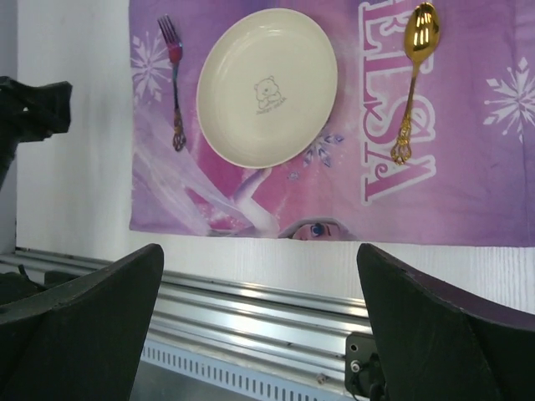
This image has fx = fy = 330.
Measured against the claw, the placemat near <468, 192> lies right.
The approach depth from the fingertips to the placemat near <468, 192> is about 139 mm.
